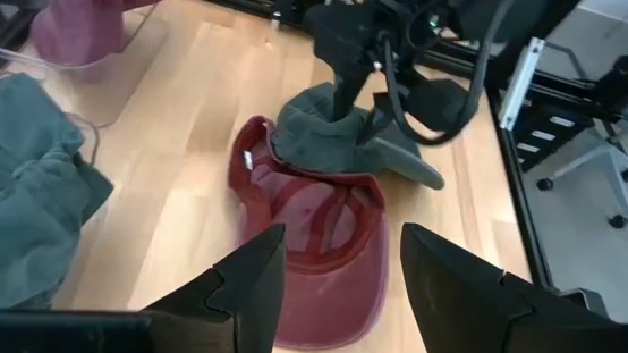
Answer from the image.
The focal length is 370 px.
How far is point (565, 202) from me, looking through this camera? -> 1794 millimetres
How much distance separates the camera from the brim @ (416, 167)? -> 446 millimetres
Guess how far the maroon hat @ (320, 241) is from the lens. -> 421 millimetres
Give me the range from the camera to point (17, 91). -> 252 millimetres
